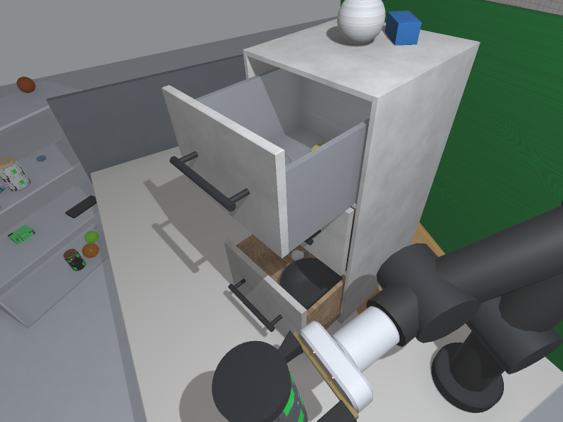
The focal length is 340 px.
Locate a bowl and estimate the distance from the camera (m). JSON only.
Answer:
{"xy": [308, 280], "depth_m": 0.775}

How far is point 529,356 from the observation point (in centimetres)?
43.4

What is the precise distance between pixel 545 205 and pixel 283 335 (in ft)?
2.470

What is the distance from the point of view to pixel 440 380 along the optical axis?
591 millimetres

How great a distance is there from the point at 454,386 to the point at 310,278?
1.112ft

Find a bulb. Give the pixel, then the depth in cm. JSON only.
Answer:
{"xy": [299, 254], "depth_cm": 80.9}

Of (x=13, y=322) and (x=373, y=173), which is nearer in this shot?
(x=373, y=173)

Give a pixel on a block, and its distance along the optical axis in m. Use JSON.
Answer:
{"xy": [402, 27], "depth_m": 0.471}

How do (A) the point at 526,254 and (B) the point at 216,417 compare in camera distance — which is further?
(B) the point at 216,417

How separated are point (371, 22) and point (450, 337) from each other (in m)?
0.602

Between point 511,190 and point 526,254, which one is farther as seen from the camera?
point 511,190

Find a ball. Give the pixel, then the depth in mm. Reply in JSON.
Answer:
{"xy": [360, 20], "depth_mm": 451}

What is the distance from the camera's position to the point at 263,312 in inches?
28.06

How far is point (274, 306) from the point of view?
639mm

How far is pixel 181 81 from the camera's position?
111.8cm

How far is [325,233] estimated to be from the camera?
56.0cm

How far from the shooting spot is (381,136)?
0.415 m

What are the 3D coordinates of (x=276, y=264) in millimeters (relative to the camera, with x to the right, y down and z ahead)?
(-11, 130, 820)

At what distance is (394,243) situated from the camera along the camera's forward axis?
0.683 m

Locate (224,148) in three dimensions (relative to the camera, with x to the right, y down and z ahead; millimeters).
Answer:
(-66, -72, 385)

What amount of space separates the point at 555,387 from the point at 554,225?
438 millimetres
